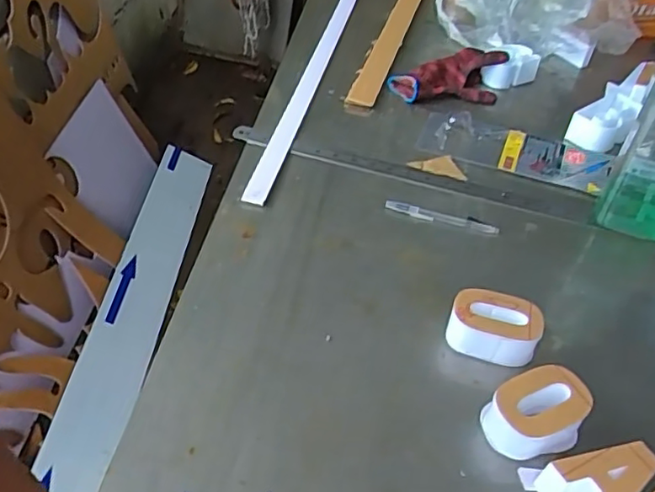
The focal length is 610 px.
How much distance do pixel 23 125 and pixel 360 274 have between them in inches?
41.13

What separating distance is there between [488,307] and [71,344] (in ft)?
3.625

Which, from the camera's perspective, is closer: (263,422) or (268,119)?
(263,422)

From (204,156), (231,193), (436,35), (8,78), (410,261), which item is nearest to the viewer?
(410,261)

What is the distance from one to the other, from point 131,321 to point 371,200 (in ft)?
2.997

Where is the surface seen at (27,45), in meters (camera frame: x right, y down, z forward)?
(-0.680, -0.455, 1.386)

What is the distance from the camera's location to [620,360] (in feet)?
2.243

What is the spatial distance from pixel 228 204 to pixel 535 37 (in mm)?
636

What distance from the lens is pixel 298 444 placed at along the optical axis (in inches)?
20.87

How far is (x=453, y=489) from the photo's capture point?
512 millimetres

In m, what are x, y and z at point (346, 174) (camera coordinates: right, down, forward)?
(0.025, -0.093, 0.796)

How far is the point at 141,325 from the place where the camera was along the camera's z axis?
1471mm

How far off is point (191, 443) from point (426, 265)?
31.8 centimetres

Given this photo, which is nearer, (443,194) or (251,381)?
(251,381)

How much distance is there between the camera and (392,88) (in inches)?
37.52

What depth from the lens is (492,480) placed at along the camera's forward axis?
1.713 feet

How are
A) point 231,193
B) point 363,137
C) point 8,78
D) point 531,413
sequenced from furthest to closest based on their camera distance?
point 8,78, point 363,137, point 231,193, point 531,413

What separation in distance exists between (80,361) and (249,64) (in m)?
1.342

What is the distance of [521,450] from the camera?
525 millimetres

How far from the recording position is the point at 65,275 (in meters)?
1.451

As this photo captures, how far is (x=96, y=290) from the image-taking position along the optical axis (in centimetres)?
151.0

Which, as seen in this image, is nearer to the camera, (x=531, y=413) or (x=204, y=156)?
(x=531, y=413)

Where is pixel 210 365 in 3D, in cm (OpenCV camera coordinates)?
(-10.9, 11.2, 57.4)
